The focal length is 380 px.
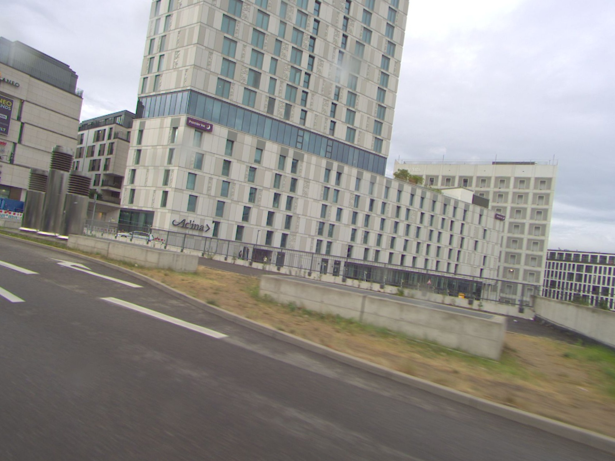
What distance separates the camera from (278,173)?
59.1m

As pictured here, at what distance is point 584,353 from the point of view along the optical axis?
8573 millimetres

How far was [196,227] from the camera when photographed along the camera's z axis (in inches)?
2064

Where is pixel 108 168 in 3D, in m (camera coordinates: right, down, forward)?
(-38.59, -11.60, 72.93)

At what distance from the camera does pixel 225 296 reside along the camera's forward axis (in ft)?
30.5

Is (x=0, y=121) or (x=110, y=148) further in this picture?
(x=110, y=148)

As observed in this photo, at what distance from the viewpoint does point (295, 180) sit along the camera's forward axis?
2408 inches

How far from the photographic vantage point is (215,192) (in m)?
53.9

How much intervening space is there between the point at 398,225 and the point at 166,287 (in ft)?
222

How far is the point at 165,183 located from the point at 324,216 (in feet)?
84.5

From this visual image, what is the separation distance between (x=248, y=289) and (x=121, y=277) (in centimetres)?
350

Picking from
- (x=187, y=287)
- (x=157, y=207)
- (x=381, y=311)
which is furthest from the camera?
(x=157, y=207)

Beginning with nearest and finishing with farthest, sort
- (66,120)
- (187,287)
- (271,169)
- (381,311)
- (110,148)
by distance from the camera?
(381,311) < (187,287) < (271,169) < (66,120) < (110,148)

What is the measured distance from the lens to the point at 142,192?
2150 inches

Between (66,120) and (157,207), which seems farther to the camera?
(66,120)

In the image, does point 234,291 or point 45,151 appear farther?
point 45,151

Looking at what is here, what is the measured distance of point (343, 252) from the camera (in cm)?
6610

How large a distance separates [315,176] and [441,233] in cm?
3271

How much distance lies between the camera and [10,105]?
5611 centimetres

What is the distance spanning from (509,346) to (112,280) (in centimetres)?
937

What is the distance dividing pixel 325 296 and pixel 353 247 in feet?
193

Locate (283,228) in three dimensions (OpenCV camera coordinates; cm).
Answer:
(-384, -39, 5971)

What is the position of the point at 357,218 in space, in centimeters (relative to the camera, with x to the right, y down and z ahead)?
(886, -205, 6755)
